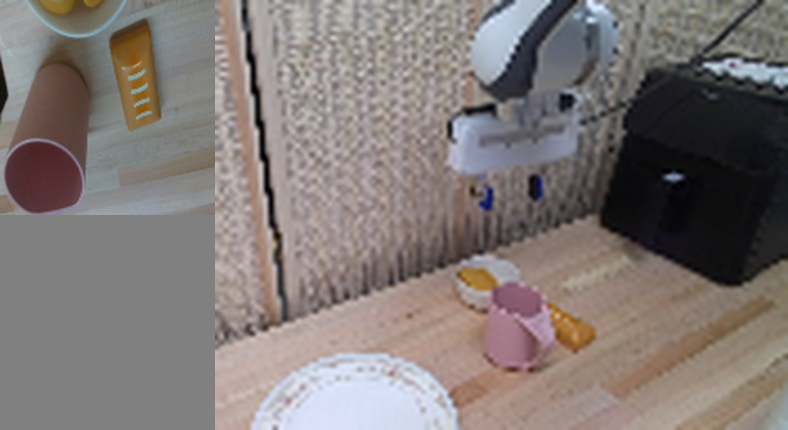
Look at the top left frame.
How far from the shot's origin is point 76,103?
0.732ft

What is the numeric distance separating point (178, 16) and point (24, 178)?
214 mm

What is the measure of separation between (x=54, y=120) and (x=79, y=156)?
1.35 inches

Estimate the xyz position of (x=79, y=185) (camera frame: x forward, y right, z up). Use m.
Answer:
(0.211, -0.028, -0.060)

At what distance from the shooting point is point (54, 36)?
238mm

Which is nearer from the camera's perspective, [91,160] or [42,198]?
[42,198]

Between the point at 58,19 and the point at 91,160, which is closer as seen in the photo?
the point at 58,19

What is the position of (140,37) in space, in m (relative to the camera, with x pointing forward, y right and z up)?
(0.227, 0.035, 0.057)

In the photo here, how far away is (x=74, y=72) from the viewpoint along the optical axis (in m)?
0.25

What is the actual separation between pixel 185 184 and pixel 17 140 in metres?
0.28

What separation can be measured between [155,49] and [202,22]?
0.06 meters

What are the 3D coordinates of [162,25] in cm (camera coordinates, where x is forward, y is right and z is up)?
(23.8, 6.2, 6.9)

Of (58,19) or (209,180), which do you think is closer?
(58,19)

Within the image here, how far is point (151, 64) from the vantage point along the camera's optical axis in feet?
0.78

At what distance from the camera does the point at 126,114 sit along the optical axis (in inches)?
10.29

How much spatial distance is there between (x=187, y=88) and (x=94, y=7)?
0.15 metres

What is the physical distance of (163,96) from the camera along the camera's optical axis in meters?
0.28

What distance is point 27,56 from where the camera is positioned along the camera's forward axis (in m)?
0.25

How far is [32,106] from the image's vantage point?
19.9 cm

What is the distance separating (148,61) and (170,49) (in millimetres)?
36

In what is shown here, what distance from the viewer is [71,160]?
247 millimetres
